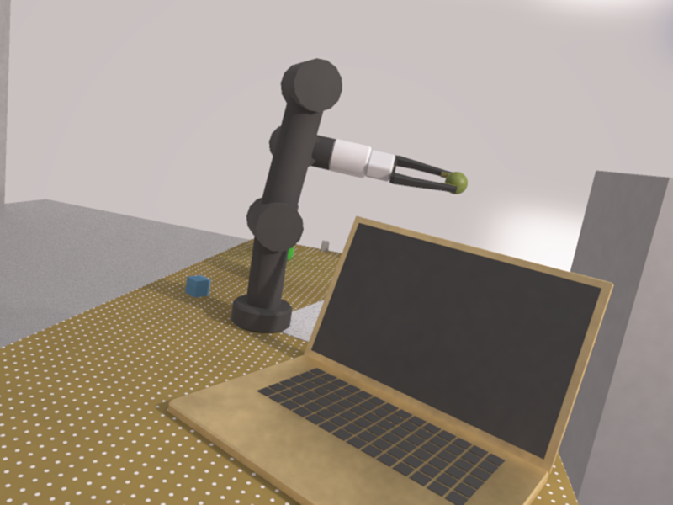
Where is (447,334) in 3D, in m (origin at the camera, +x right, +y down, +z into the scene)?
(0.137, 0.101, 0.657)

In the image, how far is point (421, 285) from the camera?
0.693m

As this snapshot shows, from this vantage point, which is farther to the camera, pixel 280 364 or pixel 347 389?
pixel 280 364

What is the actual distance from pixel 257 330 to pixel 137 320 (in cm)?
18.2

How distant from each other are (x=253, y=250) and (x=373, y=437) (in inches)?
14.87

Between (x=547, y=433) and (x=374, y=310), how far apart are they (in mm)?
254

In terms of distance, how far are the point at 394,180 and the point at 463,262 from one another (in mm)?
282

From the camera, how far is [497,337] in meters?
0.625

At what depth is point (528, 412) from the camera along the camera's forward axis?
1.924ft

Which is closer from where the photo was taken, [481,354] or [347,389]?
[481,354]

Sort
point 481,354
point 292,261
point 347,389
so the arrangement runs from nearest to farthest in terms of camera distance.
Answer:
point 481,354, point 347,389, point 292,261

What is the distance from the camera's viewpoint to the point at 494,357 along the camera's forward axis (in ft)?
2.038

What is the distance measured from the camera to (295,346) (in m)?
0.813

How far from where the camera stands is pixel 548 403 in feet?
1.899

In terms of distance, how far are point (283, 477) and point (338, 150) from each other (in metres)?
0.584

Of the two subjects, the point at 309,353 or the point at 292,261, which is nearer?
the point at 309,353

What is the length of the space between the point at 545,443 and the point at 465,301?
17.8 cm

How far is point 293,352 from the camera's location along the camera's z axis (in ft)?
2.592

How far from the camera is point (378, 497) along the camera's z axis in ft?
1.561

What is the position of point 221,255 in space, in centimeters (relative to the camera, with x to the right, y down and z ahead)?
(-27.5, 0.7, 128.5)

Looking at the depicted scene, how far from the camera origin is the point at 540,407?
582 mm

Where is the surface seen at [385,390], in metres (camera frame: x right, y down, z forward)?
(0.062, 0.175, 0.681)

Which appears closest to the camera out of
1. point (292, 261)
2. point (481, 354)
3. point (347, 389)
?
point (481, 354)
